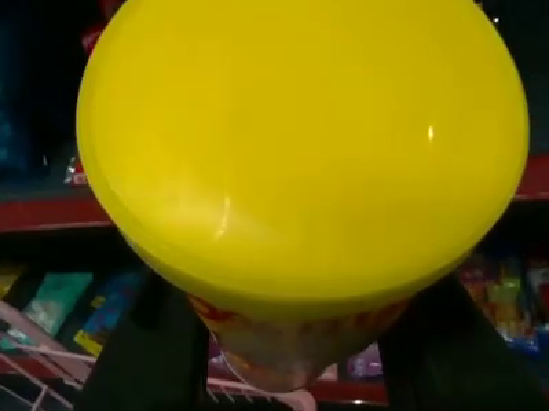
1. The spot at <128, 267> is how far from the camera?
Approximately 103.3cm.
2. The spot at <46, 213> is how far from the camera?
Approximately 58.5cm.
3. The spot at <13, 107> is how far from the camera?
Approximately 65.9cm.
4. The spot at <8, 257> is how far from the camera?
Approximately 119.0cm.
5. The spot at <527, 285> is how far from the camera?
Approximately 74.7cm.
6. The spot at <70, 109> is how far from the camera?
Approximately 75.0cm.
